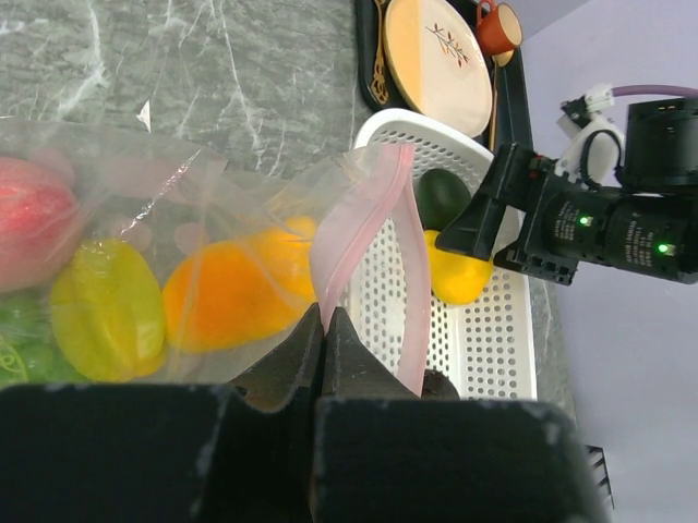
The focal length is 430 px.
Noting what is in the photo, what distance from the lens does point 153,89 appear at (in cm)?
33.4

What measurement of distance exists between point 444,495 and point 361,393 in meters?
0.047

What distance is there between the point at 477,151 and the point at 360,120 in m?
0.130

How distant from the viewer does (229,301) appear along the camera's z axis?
0.270 meters

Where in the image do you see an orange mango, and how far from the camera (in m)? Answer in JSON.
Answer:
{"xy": [224, 294], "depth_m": 0.271}

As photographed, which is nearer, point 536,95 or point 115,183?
point 115,183

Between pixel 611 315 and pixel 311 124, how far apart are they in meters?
0.549

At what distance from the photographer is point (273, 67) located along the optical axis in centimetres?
40.8

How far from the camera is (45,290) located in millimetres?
242

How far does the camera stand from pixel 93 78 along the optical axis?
0.308 meters

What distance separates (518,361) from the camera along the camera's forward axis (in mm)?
449

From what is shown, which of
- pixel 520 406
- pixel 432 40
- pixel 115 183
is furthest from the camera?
pixel 432 40

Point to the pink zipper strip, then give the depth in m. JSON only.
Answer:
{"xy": [360, 218], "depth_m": 0.136}

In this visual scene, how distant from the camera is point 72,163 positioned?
287 mm

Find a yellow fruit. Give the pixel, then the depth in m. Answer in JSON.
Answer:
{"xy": [107, 308], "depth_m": 0.245}

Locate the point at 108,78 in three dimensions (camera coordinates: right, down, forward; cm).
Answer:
(-17.8, -13.8, 31.4)

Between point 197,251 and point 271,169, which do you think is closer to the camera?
point 197,251

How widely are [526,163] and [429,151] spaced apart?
0.111 meters

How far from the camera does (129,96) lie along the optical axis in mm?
322

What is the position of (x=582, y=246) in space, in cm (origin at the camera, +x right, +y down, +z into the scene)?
(18.1, -1.3, 32.6)
